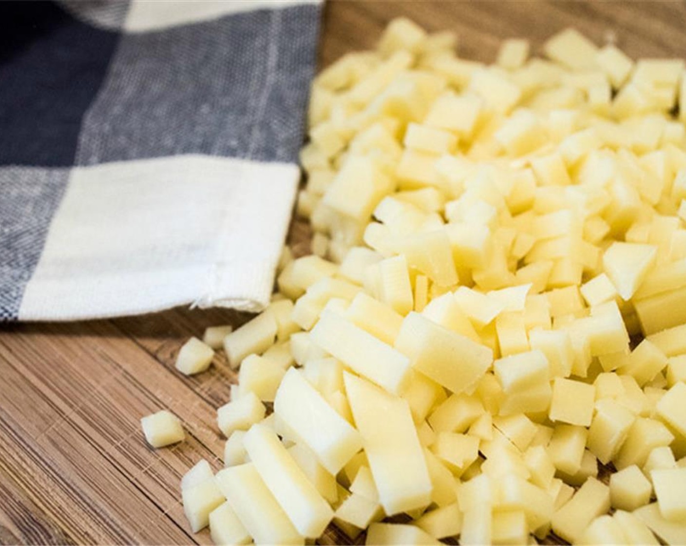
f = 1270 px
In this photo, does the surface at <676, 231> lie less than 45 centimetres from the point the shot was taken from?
yes
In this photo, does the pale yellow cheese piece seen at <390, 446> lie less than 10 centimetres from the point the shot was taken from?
no
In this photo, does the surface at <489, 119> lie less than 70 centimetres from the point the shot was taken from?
yes
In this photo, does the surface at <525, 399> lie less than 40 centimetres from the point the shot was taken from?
yes
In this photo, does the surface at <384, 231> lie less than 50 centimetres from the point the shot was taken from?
yes
